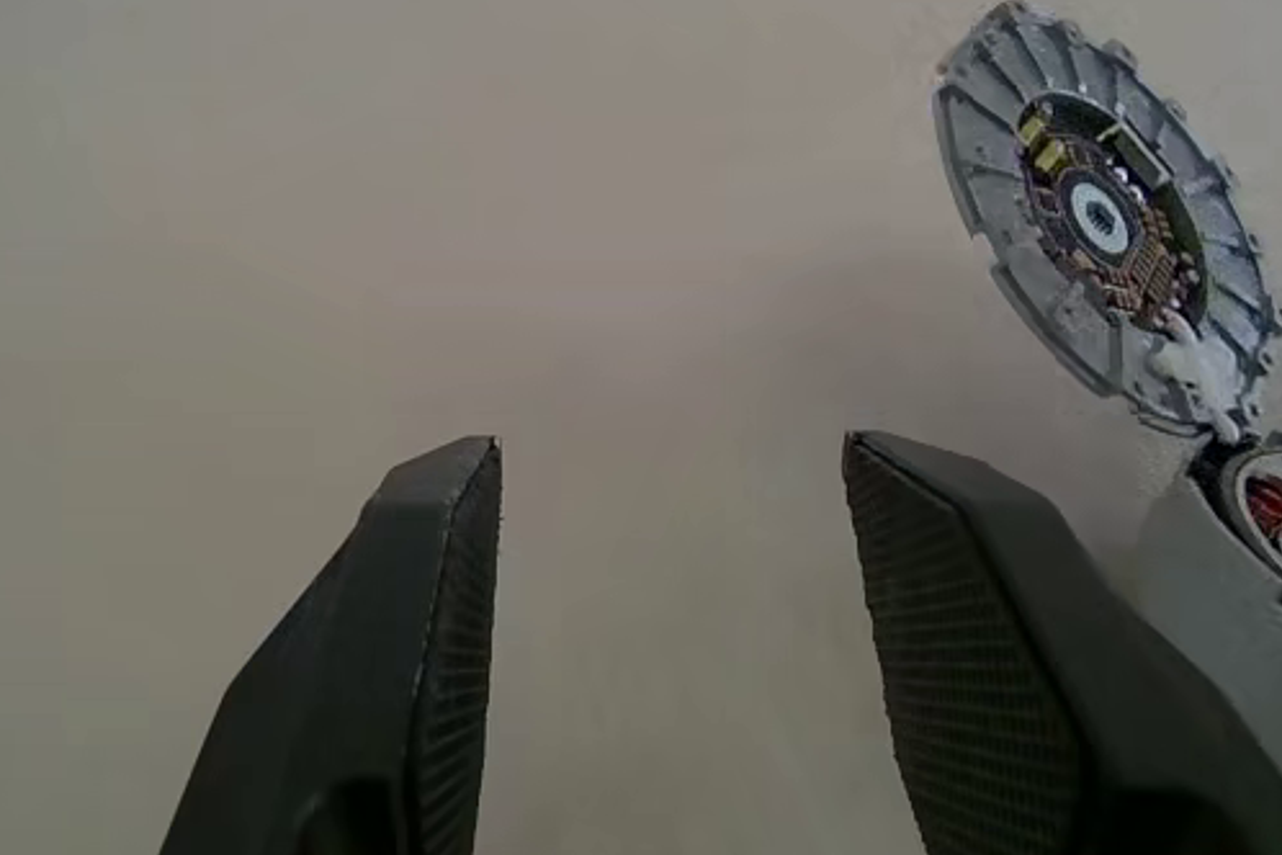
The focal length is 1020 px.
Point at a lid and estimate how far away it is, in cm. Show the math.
Position in the image: (1085, 178)
Opposite edges: (968, 39), (1257, 414)
Apparent size = sqrt((1257 - 968)^2 + (414 - 39)^2) = 473 px
True size: about 9.0 cm
Distance from the camera = focal length * true size / apparent size = 1020 * 9.0 / 473 = 19.4 cm
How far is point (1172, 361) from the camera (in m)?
0.184
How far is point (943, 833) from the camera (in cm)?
7.8
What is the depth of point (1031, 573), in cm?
7.0
